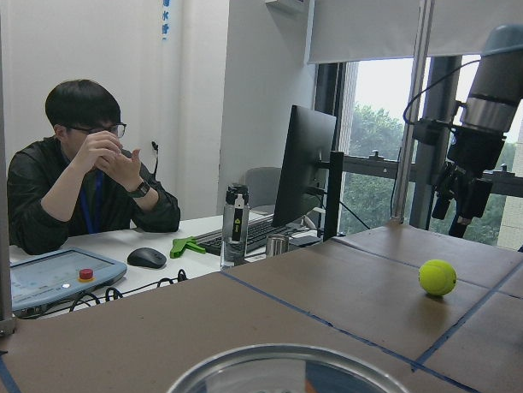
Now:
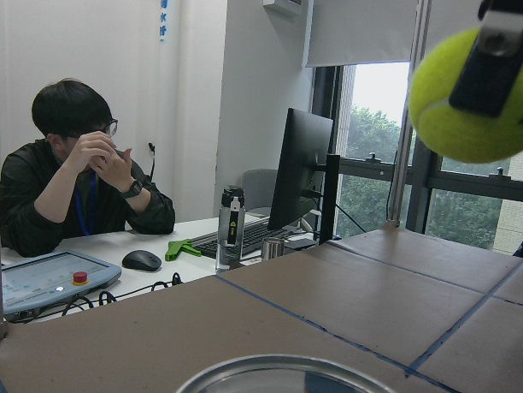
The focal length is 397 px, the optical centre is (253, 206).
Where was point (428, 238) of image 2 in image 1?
[432, 234]
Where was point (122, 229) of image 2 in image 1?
[127, 227]
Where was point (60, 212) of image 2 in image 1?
[66, 211]
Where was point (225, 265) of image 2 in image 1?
[229, 262]
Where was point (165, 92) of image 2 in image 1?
[168, 90]
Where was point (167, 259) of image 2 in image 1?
[171, 256]
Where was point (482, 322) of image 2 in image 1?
[487, 317]
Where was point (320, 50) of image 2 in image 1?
[322, 47]
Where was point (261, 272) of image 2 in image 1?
[266, 268]
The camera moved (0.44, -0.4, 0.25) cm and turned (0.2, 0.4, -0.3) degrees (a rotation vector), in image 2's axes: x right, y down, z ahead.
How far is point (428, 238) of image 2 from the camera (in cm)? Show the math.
In image 1: (432, 234)
Lens distortion: small
Corrected for the turn = (432, 234) rotated by (-0.2, -0.4, 0.3) degrees = (429, 236)
Parallax in y = 236 − 238 = -2 px, too small to triangulate
Depth ≈ 124.4 cm
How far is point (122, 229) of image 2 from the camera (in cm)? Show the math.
In image 1: (127, 227)
Lens distortion: small
Corrected for the turn = (127, 227) rotated by (-0.2, -0.4, 0.3) degrees = (124, 228)
Parallax in x = 124 − 122 = 2 px, too small to triangulate
Depth ≈ 138.2 cm
